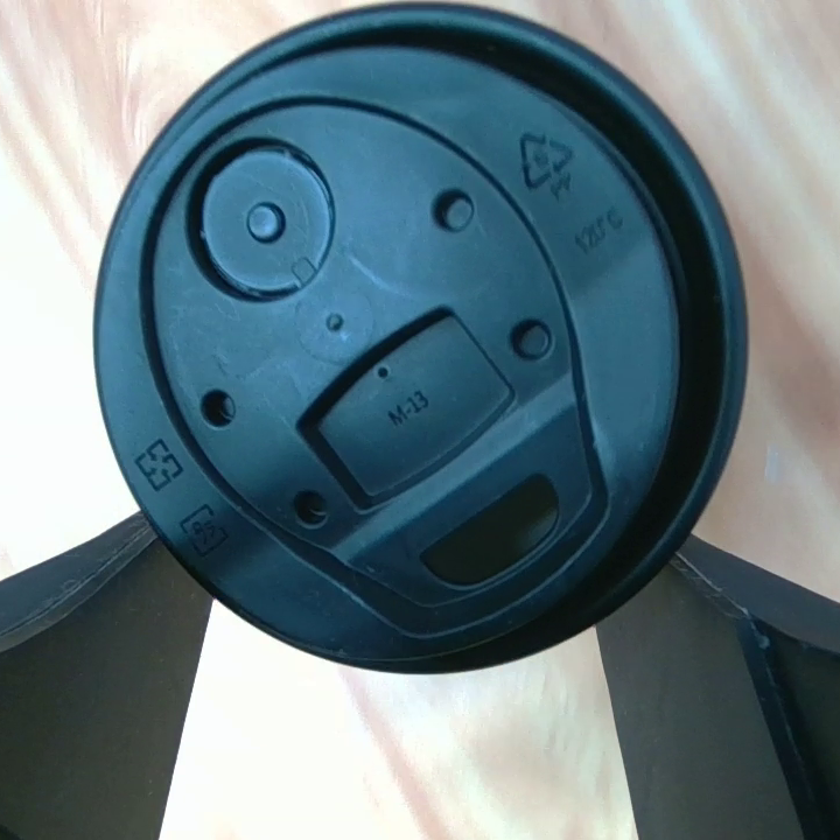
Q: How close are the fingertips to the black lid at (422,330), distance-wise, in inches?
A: 2.5 in
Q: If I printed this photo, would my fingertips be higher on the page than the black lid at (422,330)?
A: no
